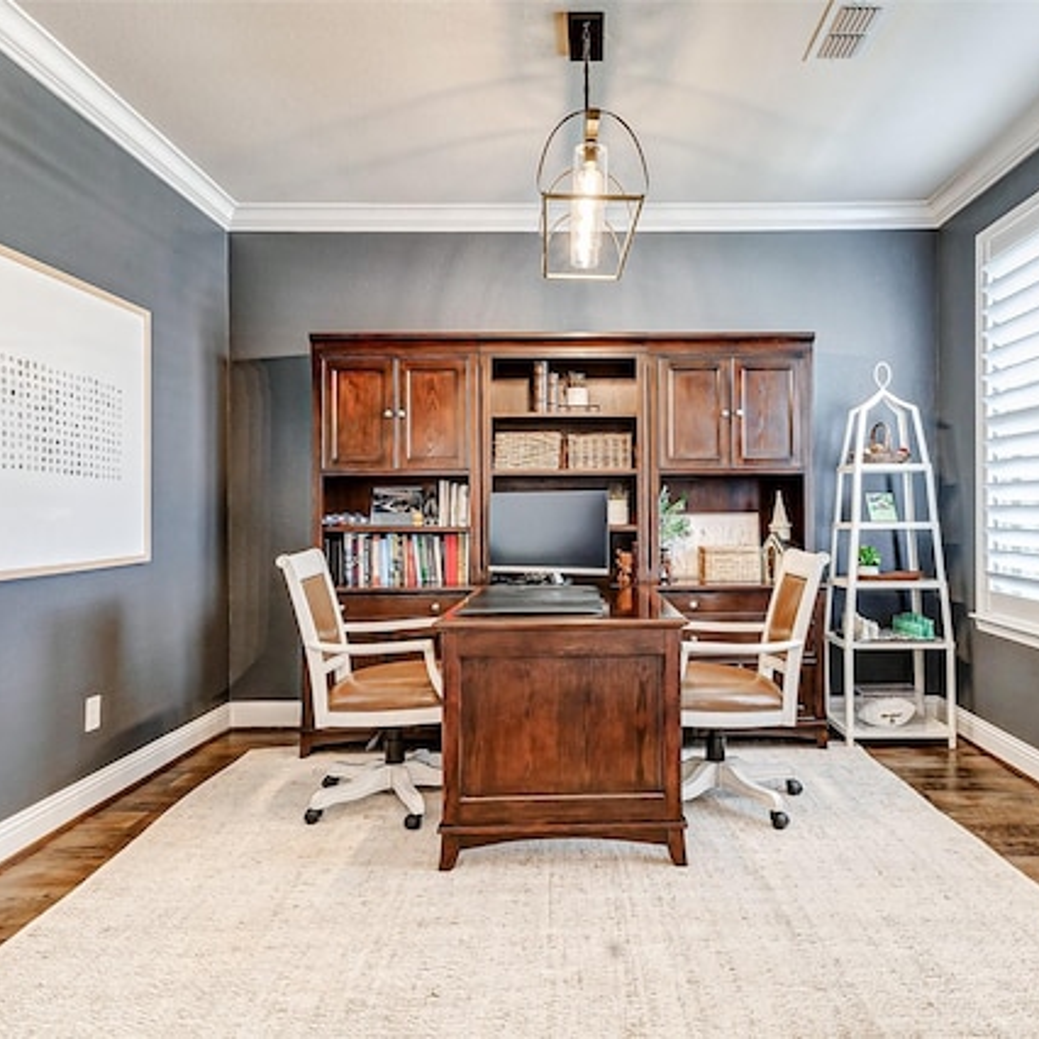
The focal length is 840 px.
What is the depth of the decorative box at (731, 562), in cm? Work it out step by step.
Opposite edges: (699, 566), (763, 565)
Real size ≈ 31.4 cm
Apparent size = √((763 − 699)² + (566 − 565)²) = 64 px
Depth = focal length × real size ÷ apparent size = 840 × 31.4 ÷ 64 = 412.1 cm
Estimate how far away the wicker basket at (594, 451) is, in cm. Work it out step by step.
Opposite edges: (563, 451), (633, 451)
Real size ≈ 34.6 cm
Apparent size = 633 − 563 = 70 px
Depth = focal length × real size ÷ apparent size = 840 × 34.6 ÷ 70 = 415.2 cm
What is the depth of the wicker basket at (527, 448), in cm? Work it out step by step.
Opposite edges: (493, 450), (562, 450)
Real size ≈ 34.2 cm
Apparent size = 562 − 493 = 69 px
Depth = focal length × real size ÷ apparent size = 840 × 34.2 ÷ 69 = 416.3 cm
